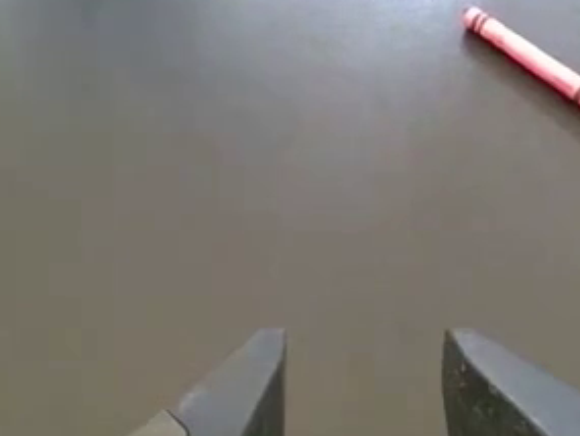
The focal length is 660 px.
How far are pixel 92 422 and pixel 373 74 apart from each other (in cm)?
18.3

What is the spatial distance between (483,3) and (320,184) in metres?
0.14

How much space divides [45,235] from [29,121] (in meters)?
0.07

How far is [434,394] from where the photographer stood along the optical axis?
0.19 meters

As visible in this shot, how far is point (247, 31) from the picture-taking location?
1.039ft

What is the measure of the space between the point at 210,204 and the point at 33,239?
6.6 centimetres

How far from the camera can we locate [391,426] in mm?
182

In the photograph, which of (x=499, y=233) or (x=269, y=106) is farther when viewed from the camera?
(x=269, y=106)

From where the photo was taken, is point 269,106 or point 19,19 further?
point 19,19

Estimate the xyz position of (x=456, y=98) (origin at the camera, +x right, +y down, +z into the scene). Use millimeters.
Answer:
(68, -49, 273)

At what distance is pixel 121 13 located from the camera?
336 mm

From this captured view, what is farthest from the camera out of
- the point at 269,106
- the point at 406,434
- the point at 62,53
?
the point at 62,53

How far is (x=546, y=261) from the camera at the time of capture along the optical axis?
0.21 meters

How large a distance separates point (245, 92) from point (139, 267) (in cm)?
9.8

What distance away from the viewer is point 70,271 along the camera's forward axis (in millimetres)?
227

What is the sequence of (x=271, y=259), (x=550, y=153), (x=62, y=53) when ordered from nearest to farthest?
(x=271, y=259) → (x=550, y=153) → (x=62, y=53)

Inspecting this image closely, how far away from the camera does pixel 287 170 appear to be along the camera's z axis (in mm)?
253

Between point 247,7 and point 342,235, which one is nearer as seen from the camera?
point 342,235

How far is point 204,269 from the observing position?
223 mm

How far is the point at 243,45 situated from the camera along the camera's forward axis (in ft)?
1.01

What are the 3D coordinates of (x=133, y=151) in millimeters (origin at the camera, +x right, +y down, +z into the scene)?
(-63, -27, 266)

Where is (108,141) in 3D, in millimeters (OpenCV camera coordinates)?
(-75, -31, 271)

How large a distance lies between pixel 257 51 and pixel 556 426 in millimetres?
260
